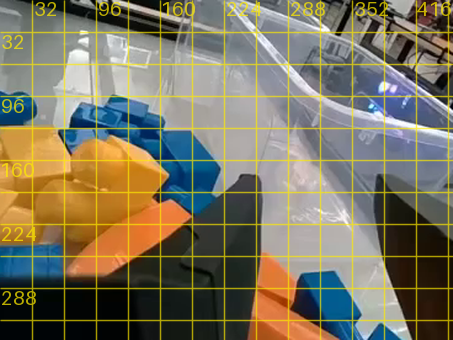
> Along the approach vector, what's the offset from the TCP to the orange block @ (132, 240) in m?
About 0.103 m
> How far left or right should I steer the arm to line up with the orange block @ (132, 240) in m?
Left by 0.097 m
